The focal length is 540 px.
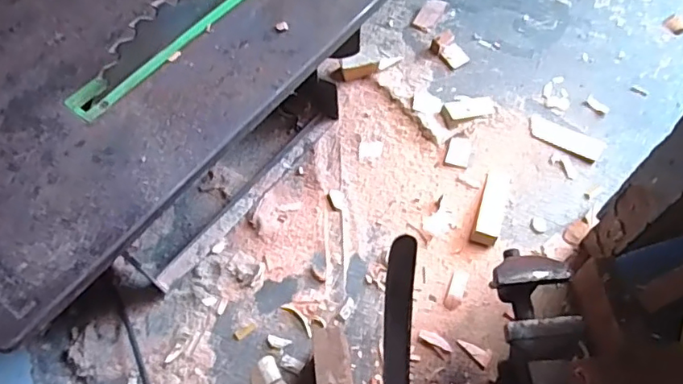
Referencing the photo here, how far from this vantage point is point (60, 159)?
440 millimetres

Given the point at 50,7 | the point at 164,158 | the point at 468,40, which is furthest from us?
the point at 468,40

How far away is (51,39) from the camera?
0.492m

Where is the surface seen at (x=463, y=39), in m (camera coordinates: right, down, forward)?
(0.178, -0.221, 0.779)

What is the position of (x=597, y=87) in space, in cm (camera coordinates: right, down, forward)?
(35.7, -14.6, 73.3)

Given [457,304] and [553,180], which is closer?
[457,304]

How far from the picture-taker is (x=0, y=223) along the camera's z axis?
416 mm

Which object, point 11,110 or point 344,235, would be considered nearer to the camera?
point 11,110

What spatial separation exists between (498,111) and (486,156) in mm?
73

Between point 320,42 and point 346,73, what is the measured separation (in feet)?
0.858

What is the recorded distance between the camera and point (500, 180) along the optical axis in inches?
26.88

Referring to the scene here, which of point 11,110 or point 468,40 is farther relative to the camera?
point 468,40

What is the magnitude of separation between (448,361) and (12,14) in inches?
21.13

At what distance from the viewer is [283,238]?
26.10 inches

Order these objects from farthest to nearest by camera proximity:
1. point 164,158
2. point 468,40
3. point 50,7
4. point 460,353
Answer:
point 468,40, point 460,353, point 50,7, point 164,158

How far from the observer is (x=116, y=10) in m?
0.507

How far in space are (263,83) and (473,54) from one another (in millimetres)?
407

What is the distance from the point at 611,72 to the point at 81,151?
0.675 metres

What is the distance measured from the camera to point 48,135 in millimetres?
449

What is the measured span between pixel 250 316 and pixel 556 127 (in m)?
0.459

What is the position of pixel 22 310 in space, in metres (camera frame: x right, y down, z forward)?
(-0.215, 0.080, 0.389)

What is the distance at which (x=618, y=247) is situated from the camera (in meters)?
0.566

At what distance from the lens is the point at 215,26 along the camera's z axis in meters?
0.499
